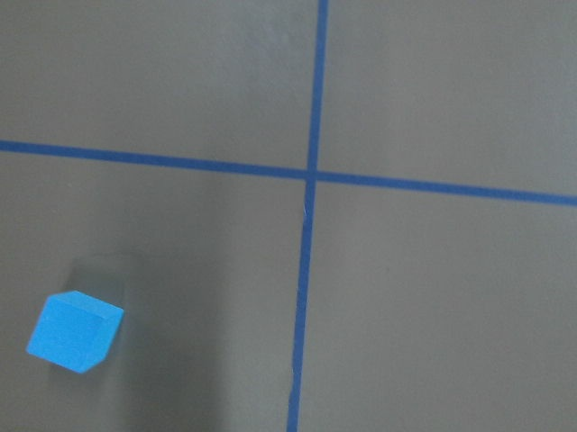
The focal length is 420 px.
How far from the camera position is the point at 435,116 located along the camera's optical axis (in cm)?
40.9

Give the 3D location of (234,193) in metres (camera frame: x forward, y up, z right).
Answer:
(0.393, 0.019, -0.051)

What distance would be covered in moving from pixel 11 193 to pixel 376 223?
1.117ft

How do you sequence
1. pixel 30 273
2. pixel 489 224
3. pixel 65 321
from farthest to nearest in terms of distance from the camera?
pixel 489 224 → pixel 30 273 → pixel 65 321

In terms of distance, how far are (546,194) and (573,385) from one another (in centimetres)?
19.2

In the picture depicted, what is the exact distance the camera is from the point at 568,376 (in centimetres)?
41.1

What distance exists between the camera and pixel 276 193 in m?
0.396

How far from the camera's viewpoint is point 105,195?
0.385m

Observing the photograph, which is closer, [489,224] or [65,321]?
[65,321]

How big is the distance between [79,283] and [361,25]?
0.363 m

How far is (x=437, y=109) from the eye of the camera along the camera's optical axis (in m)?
0.410

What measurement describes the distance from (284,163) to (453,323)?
0.226 m

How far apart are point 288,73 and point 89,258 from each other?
256 millimetres

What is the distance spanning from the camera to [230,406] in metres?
0.388

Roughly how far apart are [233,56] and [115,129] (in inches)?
5.14

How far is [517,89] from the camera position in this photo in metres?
0.416

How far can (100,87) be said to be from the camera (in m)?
0.387

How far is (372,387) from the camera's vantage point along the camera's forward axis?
39.7 cm

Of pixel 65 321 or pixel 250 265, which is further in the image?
pixel 250 265

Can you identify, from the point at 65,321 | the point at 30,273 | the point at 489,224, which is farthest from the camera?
the point at 489,224

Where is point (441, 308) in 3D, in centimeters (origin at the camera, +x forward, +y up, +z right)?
(40.5, -9.1, 14.9)

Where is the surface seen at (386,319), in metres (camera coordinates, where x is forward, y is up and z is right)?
(0.401, -0.102, 0.094)
